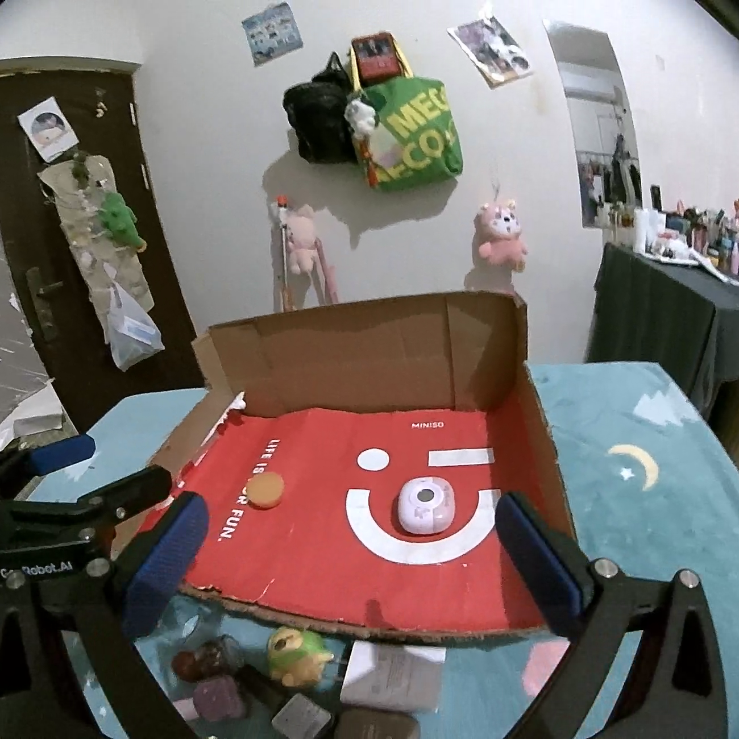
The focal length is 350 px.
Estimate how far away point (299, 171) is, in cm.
109.4
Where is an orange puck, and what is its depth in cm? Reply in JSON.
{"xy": [266, 490], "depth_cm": 31.0}
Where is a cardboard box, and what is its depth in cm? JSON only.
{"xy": [373, 347], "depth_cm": 36.8}
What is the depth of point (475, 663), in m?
0.163
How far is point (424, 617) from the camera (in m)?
0.200
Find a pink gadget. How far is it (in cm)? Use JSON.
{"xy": [424, 505], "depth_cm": 25.6}
